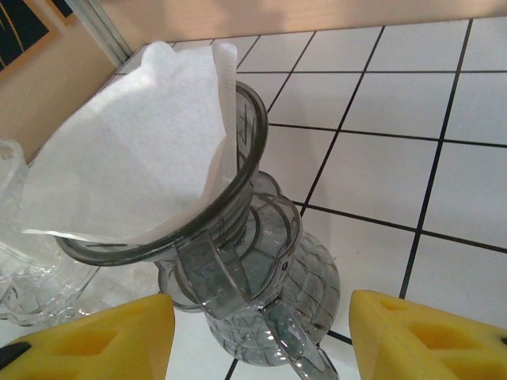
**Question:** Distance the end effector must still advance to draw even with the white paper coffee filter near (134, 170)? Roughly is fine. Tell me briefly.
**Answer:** Something like 3 in.

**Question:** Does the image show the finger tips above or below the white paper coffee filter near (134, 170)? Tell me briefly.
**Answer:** The finger tips appear below the white paper coffee filter near (134, 170) in the image.

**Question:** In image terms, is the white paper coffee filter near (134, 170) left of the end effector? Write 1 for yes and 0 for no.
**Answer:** 1

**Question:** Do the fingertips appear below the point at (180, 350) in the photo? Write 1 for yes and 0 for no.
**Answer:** 0.

